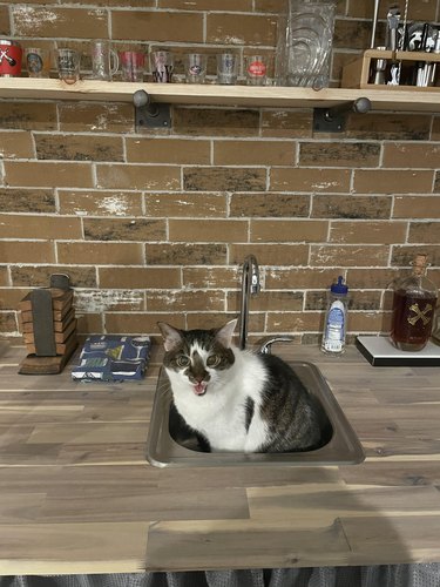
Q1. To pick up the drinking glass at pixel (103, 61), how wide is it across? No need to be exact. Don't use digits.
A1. Five centimetres.

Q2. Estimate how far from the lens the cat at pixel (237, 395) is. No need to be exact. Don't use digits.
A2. One hundred twenty-seven centimetres.

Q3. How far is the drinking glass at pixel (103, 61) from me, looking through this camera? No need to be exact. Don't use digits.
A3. One hundred twenty-eight centimetres.

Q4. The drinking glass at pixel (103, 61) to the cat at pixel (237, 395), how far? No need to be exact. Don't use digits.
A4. Seventy centimetres.

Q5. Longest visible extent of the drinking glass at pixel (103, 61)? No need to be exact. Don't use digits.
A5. Eight centimetres.

